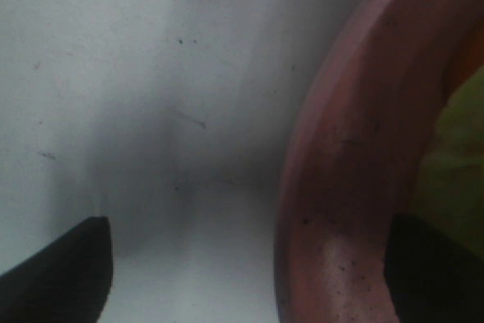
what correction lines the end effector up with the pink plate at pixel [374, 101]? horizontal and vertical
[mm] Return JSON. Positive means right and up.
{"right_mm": 36, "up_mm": 40}
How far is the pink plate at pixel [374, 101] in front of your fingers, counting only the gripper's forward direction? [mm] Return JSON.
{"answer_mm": 11}
